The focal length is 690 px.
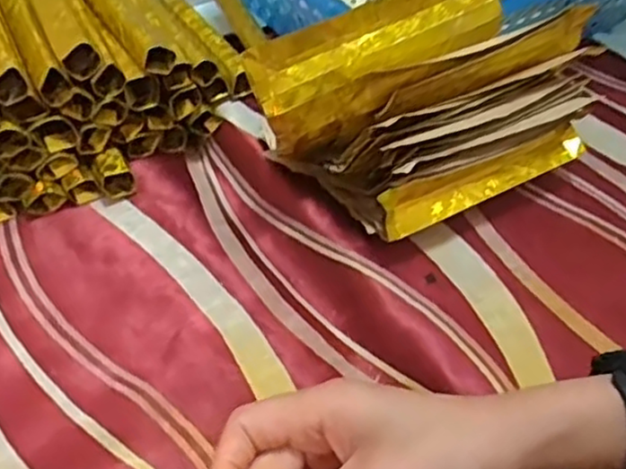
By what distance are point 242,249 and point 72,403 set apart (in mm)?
126

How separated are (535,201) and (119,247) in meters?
0.256

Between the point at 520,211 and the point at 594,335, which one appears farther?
the point at 520,211

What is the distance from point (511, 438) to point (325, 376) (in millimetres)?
117

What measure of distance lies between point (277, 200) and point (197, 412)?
0.154 metres

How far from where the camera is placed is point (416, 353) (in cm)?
36.2

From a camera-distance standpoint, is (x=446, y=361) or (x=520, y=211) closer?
(x=446, y=361)

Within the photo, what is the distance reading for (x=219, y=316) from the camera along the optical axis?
1.249ft

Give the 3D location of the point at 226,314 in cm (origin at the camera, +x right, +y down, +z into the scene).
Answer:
(-4.7, 4.4, 38.2)

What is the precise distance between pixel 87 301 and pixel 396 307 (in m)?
0.170

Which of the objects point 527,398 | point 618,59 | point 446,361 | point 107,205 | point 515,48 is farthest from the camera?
point 618,59

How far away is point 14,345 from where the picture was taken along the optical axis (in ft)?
1.229

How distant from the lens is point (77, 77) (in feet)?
1.357

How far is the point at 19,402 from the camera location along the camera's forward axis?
0.351m

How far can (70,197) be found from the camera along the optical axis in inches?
17.23

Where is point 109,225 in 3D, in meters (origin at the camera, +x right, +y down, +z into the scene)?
(-0.121, -0.005, 0.429)

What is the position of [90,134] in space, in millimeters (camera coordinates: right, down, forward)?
(-132, -59, 433)

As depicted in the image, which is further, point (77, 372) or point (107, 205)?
point (107, 205)

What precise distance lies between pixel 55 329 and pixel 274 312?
0.116 metres

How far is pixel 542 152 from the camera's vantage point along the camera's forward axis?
420 millimetres

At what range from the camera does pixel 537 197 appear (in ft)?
1.411

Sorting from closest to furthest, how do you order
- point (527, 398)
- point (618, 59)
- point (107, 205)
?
1. point (527, 398)
2. point (107, 205)
3. point (618, 59)

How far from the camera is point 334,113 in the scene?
1.284ft
